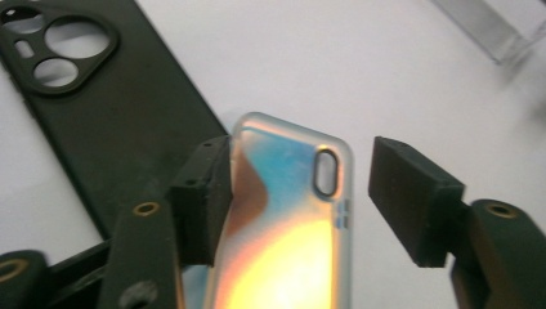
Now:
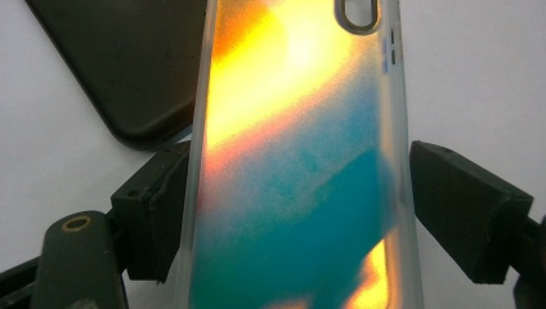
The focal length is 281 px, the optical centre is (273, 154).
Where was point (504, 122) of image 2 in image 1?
[403, 257]
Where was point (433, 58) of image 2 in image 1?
[362, 207]
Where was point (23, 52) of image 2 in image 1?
[37, 184]
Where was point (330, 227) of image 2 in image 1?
out of view
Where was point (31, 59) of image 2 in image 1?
[45, 193]
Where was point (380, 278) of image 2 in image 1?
out of view
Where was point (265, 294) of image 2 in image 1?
out of view
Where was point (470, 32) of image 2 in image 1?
hidden
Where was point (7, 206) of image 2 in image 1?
out of view
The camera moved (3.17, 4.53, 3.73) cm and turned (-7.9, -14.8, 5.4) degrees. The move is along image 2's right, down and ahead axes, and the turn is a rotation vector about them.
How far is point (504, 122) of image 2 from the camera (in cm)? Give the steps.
In image 1: (403, 257)
Lens distortion: small
Corrected for the turn = (403, 257) rotated by (7.9, 14.8, -5.4) degrees = (507, 211)
Parallax in y = 211 - 122 = 89 px
Pixels from centre = 211 - 154 = 57 px
Depth = (focal length × move down - pixels from centre × move ahead) / parallax = (281 × 4.53 - 57 × 3.73) / 89 = (1272.93 - 212.61) / 89 = 1060.32 / 89 = 11.9 cm
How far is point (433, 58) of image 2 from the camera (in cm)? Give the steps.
In image 1: (362, 207)
Lens distortion: small
Corrected for the turn = (362, 207) rotated by (7.9, 14.8, -5.4) degrees = (452, 159)
Parallax in y = 159 - 58 = 101 px
Pixels from centre = 159 - 154 = 5 px
Depth = (focal length × move down - pixels from centre × move ahead) / parallax = (281 × 4.53 - 5 × 3.73) / 101 = (1272.93 - 18.65) / 101 = 1254.28 / 101 = 12.4 cm
